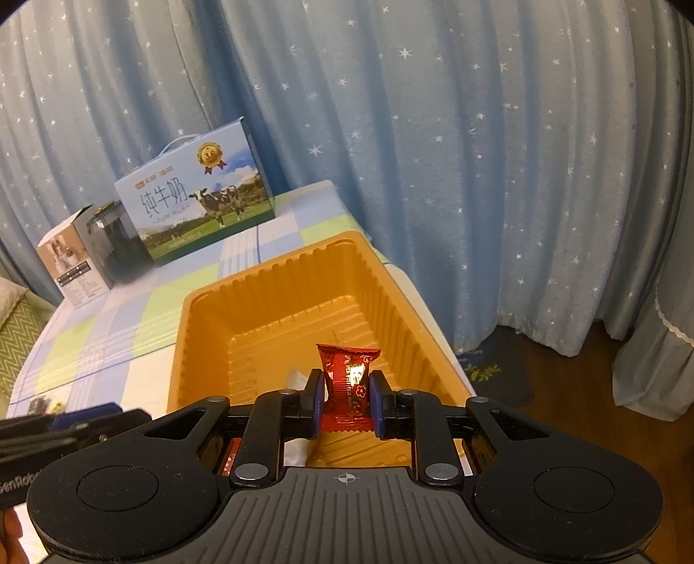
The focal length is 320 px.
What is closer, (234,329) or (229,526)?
(229,526)

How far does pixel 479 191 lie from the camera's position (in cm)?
78.1

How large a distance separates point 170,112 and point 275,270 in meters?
0.554

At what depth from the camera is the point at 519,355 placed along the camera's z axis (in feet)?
3.580

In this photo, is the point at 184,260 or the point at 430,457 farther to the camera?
the point at 184,260

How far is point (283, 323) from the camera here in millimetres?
376

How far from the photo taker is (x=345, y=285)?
38.2 cm

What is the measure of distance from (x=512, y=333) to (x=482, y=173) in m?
0.692

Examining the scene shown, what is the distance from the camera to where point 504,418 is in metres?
0.078

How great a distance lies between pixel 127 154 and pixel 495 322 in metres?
1.354

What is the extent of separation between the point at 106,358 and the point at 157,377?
0.153 metres

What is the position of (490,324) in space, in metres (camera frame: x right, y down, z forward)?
(0.537, 0.090, 1.120)

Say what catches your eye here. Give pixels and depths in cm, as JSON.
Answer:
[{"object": "red wrapped candy", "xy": [347, 377], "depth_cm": 14.4}, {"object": "orange plastic tray", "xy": [208, 329], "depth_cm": 34.8}, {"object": "milk carton box", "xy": [195, 204], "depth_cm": 55.8}]

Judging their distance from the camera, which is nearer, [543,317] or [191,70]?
[191,70]

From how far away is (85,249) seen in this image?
20.93 inches

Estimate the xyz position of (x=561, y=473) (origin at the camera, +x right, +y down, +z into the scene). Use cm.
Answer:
(4.4, 3.5, 4.9)

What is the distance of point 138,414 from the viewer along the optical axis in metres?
0.156

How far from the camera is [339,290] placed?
0.384 metres
